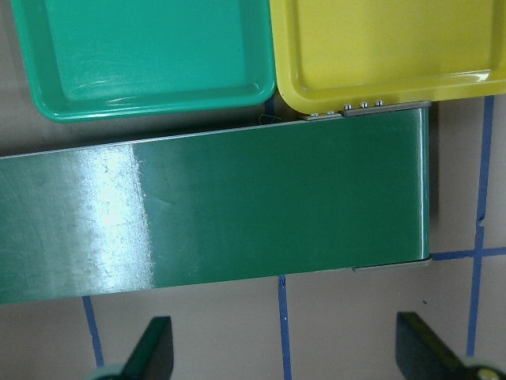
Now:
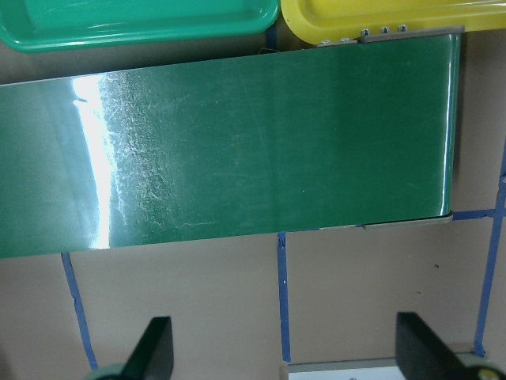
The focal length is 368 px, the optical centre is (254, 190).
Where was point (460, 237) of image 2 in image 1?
[444, 276]
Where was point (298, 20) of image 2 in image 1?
[291, 94]
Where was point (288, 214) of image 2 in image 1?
[286, 260]
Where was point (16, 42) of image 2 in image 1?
[54, 114]
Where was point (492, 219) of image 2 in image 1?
[472, 259]
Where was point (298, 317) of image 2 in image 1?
[298, 351]
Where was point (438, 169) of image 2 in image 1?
[415, 220]
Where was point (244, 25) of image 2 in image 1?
[246, 100]
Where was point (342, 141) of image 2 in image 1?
[331, 197]
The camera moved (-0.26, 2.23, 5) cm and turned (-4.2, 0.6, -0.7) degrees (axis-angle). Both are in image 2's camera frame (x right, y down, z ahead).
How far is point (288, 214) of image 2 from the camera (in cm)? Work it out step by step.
In image 1: (286, 260)
Lens distortion: small
Without the rotation = (286, 260) rotated by (4.2, -0.6, 0.7) degrees = (281, 233)
Shift in y = 233 - 214 = 19 px
Pixels from centre = 233 - 190 = 43 px
Depth = (focal length × move down - pixels from centre × move ahead) / shift = (368 × 2.23 - 43 × 5) / 19 = (820.64 - 215) / 19 = 605.64 / 19 = 31.9 cm
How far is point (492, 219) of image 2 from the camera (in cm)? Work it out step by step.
In image 1: (472, 259)
Lens distortion: small
Without the rotation = (472, 259) rotated by (4.2, -0.6, 0.7) degrees = (464, 234)
Shift in x = 464 - 492 = -28 px
Pixels from centre = 464 - 254 = 210 px
Depth = (focal length × move right - pixels from centre × move ahead) / shift = (368 × (-0.26) - 210 × 5) / (-28) = (-95.68 - 1050) / (-28) = -1145.68 / (-28) = 40.9 cm
